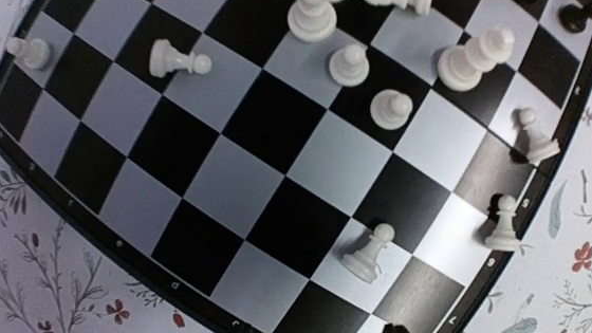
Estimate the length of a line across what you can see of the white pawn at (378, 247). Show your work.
True size ≈ 2.3 cm
Edge pixels: (354, 273), (394, 232)
Size in pixels = sqrt((394 - 354)^2 + (273 - 232)^2) = 57 px
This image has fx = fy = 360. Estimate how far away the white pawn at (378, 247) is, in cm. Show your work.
Distance from the camera = focal length * true size / size in pixels = 360 * 2.3 / 57 = 14.5 cm
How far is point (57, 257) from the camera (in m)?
0.159
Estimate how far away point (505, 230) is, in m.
0.137
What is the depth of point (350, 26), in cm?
14.4
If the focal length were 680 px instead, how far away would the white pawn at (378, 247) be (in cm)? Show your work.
Distance from the camera = focal length * true size / size in pixels = 680 * 2.3 / 57 = 27.4 cm
